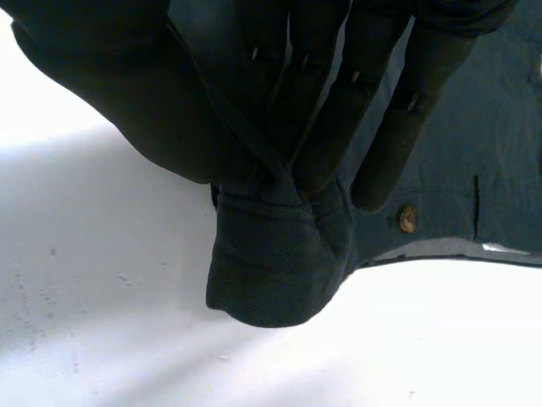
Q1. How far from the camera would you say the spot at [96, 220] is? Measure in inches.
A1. about 5.9 inches

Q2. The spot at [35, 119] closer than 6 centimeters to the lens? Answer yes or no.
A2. no

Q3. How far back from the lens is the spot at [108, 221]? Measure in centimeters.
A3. about 15.1 centimeters

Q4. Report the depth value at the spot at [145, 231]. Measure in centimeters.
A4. about 15.8 centimeters

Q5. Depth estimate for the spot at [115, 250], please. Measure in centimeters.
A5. about 15.1 centimeters

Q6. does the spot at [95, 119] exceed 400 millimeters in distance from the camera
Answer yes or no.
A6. no

